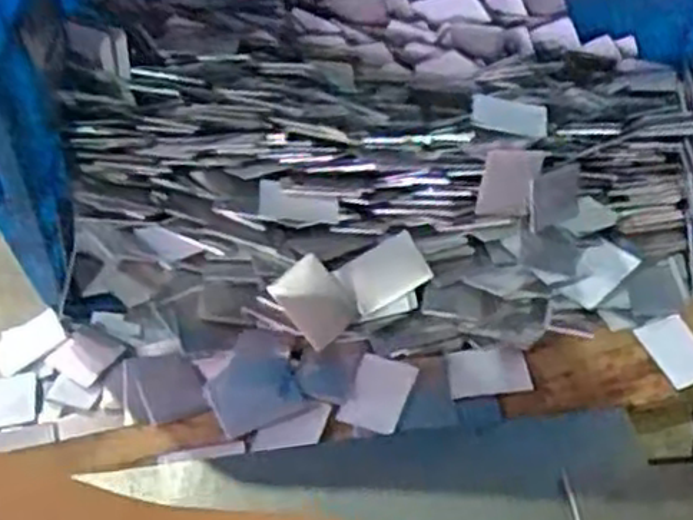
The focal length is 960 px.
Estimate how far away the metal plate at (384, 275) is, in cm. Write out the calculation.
Edge pixels: (354, 297), (422, 253)
Physical span ≈ 4.9 cm
Span in the image = sqrt((422 - 354)^2 + (297 - 253)^2) = 81 px
Depth = focal length * physical span / span in the image = 960 * 4.9 / 81 = 58.1 cm
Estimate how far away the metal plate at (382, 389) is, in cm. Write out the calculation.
Edge pixels: (392, 359), (363, 429)
Physical span ≈ 4.4 cm
Span in the image = sqrt((392 - 363)^2 + (429 - 359)^2) = 76 px
Depth = focal length * physical span / span in the image = 960 * 4.4 / 76 = 55.6 cm
